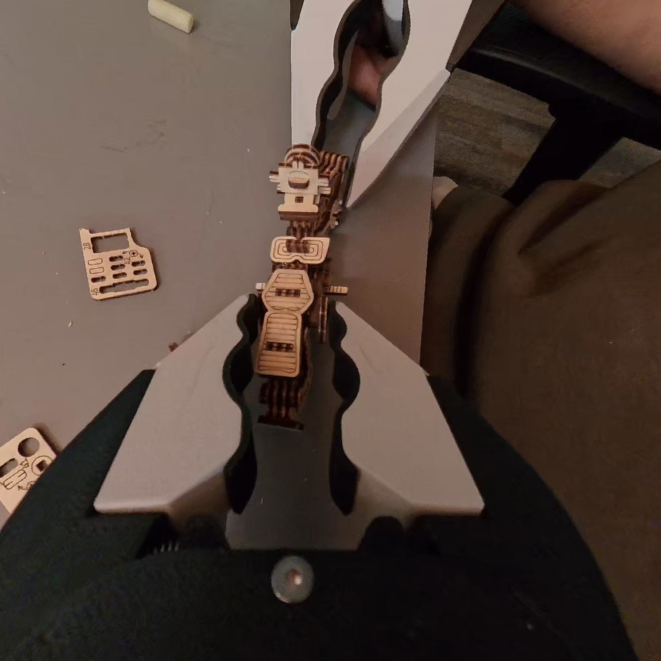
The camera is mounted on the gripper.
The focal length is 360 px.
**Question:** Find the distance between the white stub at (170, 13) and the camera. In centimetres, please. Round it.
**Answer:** Around 21 centimetres

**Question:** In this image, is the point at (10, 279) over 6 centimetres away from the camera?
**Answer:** Yes

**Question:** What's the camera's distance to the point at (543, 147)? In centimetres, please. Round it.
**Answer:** Around 36 centimetres

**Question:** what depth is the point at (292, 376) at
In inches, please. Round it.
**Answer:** Around 5 inches

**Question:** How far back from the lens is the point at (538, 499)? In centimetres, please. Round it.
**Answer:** Around 7 centimetres

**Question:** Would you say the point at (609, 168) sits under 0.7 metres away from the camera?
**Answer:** No

